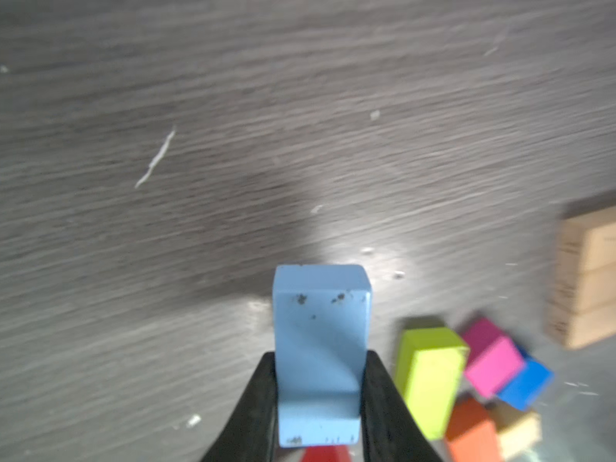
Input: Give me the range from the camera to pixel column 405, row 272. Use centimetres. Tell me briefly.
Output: From where the picture was taken, pixel column 405, row 272 is about 12.7 cm away.
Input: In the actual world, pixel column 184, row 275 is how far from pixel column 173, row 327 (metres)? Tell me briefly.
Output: Pixel column 184, row 275 and pixel column 173, row 327 sit about 0.023 m from each other.
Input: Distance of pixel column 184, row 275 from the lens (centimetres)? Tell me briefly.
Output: Measured from the camera, pixel column 184, row 275 is 10.6 cm away.
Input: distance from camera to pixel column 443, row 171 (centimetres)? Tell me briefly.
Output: Measured from the camera, pixel column 443, row 171 is 11.4 cm away.
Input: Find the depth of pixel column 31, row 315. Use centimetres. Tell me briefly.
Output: The distance from the camera to pixel column 31, row 315 is 10.0 cm.
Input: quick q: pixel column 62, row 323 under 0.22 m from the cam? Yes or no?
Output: yes
